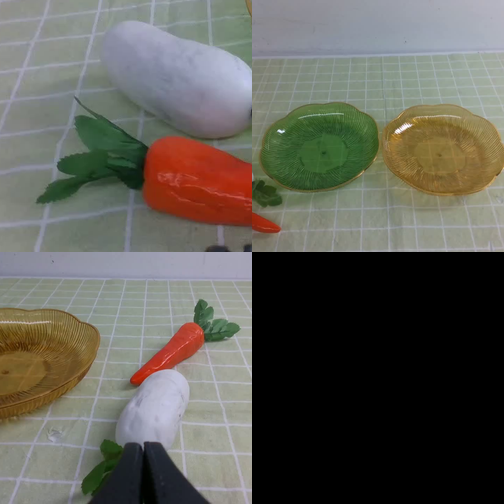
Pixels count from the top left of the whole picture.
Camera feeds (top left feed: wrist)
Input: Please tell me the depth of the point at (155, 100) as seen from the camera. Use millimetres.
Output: 322 millimetres
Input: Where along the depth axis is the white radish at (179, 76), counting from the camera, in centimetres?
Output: 30.3 centimetres
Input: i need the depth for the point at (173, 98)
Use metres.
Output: 0.308 metres
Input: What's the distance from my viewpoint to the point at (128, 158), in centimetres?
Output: 28.6 centimetres
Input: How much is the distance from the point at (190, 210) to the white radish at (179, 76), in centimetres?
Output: 7.8 centimetres
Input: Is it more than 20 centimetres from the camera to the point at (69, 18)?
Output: yes
